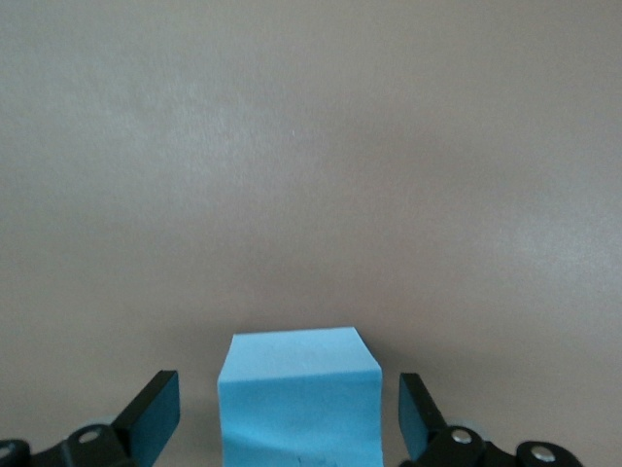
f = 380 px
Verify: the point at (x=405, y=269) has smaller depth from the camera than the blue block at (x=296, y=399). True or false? False
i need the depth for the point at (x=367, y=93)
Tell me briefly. The point at (x=367, y=93) sits 189 mm from the camera.
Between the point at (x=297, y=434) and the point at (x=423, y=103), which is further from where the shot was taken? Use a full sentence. Of the point at (x=423, y=103) and the point at (x=297, y=434), the one farther from the camera is the point at (x=423, y=103).
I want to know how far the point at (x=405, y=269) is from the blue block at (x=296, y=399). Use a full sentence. The point at (x=405, y=269) and the blue block at (x=296, y=399) are 88 mm apart.
